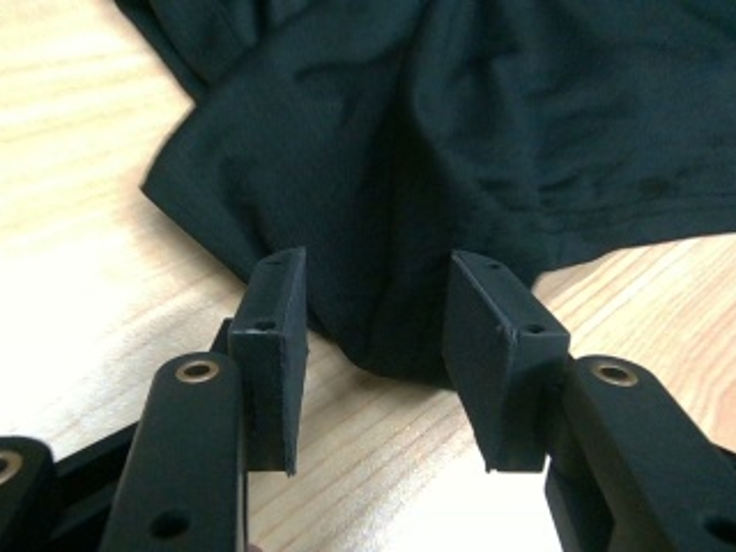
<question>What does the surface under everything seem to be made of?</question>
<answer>Wood or wood-look material</answer>
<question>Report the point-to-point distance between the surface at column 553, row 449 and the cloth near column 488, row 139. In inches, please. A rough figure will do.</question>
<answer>5 in</answer>
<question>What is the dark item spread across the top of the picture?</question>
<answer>A piece of dark fabric, perhaps clothing</answer>
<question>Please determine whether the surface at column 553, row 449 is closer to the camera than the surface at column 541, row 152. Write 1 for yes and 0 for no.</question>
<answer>1</answer>
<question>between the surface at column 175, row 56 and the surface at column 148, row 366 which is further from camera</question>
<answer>The surface at column 175, row 56</answer>
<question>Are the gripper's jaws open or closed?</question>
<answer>The gripper's jaws are open, with a gap between them.</answer>
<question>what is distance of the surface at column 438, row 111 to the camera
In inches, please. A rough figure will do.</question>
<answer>7 in</answer>
